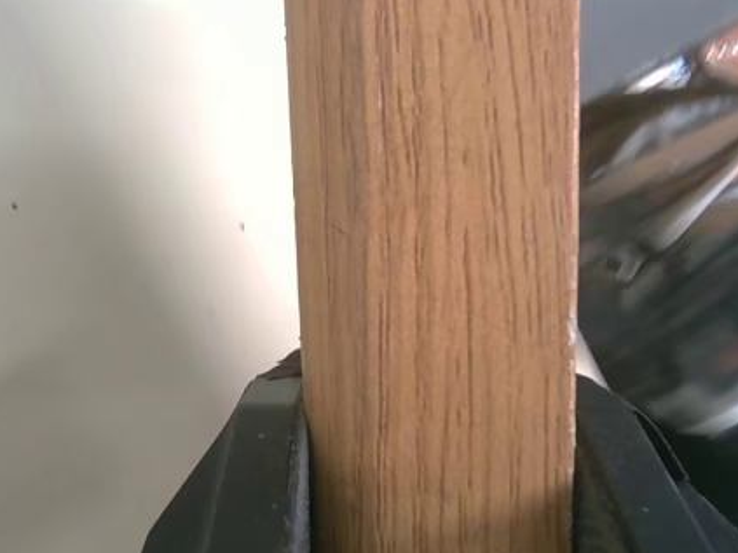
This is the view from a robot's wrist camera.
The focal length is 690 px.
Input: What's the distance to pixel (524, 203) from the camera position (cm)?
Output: 6.9
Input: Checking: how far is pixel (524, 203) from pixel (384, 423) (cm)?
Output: 2.6
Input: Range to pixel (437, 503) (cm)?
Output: 6.8
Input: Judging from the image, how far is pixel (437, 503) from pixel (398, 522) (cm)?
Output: 0.4
